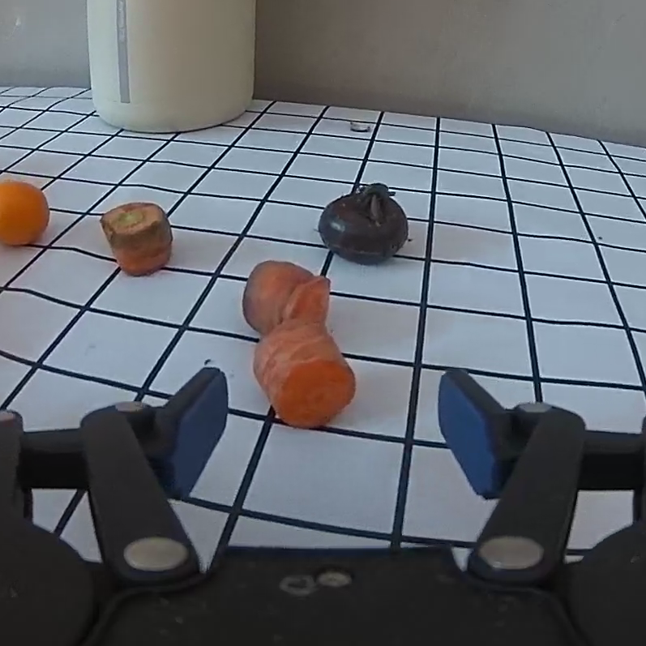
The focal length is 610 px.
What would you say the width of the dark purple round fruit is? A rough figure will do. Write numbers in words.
four centimetres
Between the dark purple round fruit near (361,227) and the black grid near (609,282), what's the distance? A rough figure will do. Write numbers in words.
thirteen centimetres
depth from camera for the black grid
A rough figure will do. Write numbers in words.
twenty-nine centimetres
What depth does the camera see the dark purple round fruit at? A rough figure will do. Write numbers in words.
twenty-nine centimetres
